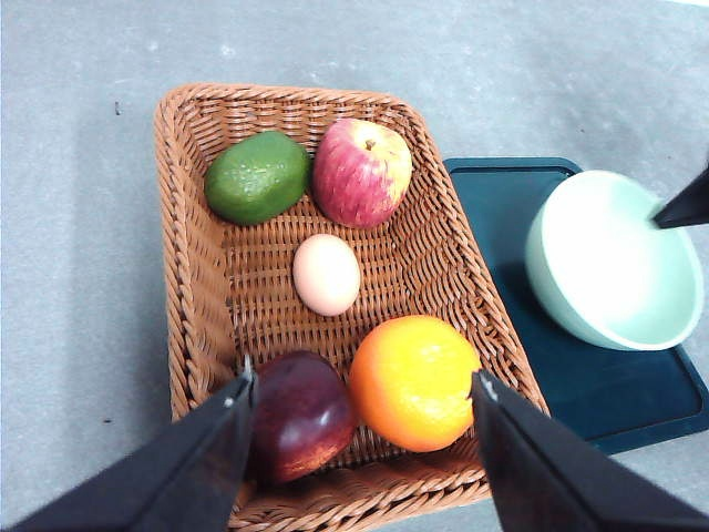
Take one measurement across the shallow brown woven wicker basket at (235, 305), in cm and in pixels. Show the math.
Real size: about 19.7 cm
Opposite edges: (164, 252), (474, 243)
Size in pixels = sqrt((474 - 164)^2 + (252 - 243)^2) = 310 px
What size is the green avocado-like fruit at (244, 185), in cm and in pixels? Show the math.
Real size: about 7.7 cm
Opposite edges: (208, 203), (307, 154)
Size in pixels = sqrt((307 - 208)^2 + (203 - 154)^2) = 110 px
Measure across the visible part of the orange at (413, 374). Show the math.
Real size: about 7.3 cm
Opposite edges: (403, 447), (422, 316)
Size in pixels = sqrt((422 - 403)^2 + (447 - 316)^2) = 132 px
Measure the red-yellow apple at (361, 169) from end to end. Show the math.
Real size: about 7.5 cm
Opposite edges: (343, 224), (377, 124)
Size in pixels = sqrt((377 - 343)^2 + (224 - 124)^2) = 106 px
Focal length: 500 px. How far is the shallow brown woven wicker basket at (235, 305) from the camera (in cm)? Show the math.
Depth = focal length * real size / size in pixels = 500 * 19.7 / 310 = 31.8 cm
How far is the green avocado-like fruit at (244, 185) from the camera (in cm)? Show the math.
Depth = focal length * real size / size in pixels = 500 * 7.7 / 110 = 35.0 cm
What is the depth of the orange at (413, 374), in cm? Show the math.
Depth = focal length * real size / size in pixels = 500 * 7.3 / 132 = 27.7 cm
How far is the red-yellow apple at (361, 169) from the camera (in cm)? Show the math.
Depth = focal length * real size / size in pixels = 500 * 7.5 / 106 = 35.4 cm
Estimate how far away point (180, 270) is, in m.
0.277
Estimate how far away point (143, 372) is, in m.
0.307
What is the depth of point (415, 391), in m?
0.270
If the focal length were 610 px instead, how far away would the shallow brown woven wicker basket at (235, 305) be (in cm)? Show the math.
Depth = focal length * real size / size in pixels = 610 * 19.7 / 310 = 38.8 cm
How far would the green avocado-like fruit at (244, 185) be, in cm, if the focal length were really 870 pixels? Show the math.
Depth = focal length * real size / size in pixels = 870 * 7.7 / 110 = 60.9 cm
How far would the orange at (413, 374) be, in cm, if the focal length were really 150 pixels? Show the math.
Depth = focal length * real size / size in pixels = 150 * 7.3 / 132 = 8.3 cm
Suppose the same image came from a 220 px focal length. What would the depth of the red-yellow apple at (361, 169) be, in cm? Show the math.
Depth = focal length * real size / size in pixels = 220 * 7.5 / 106 = 15.6 cm
